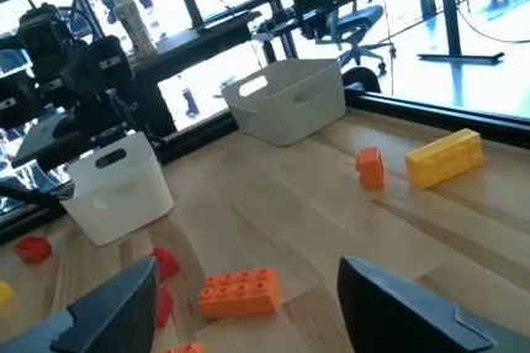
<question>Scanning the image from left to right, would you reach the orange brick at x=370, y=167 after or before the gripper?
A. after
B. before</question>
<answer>A. after</answer>
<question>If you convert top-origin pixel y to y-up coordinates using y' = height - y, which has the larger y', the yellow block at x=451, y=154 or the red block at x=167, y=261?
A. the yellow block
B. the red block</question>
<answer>A. the yellow block</answer>
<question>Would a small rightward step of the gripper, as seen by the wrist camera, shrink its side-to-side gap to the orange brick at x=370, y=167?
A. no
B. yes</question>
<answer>B. yes</answer>
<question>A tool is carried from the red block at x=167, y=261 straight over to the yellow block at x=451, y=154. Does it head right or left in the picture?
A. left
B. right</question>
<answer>B. right</answer>
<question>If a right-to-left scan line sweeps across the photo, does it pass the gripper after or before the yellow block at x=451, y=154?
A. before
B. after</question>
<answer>B. after</answer>
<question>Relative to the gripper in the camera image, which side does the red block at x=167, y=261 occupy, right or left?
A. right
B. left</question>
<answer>B. left</answer>
